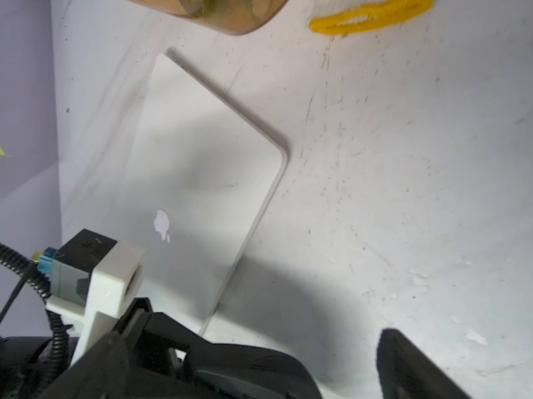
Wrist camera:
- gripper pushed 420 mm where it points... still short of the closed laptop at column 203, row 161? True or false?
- False
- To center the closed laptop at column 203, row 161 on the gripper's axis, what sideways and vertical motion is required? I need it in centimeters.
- Go 4.6 cm to the left and 3.8 cm down.
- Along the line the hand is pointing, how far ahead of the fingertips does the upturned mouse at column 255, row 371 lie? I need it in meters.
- Still 0.055 m.
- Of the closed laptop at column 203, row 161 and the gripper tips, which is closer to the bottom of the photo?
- The gripper tips are closer to the bottom edge than the closed laptop at column 203, row 161.
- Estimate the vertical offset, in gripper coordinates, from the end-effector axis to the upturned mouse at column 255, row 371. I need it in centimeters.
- Move 9.8 cm down.
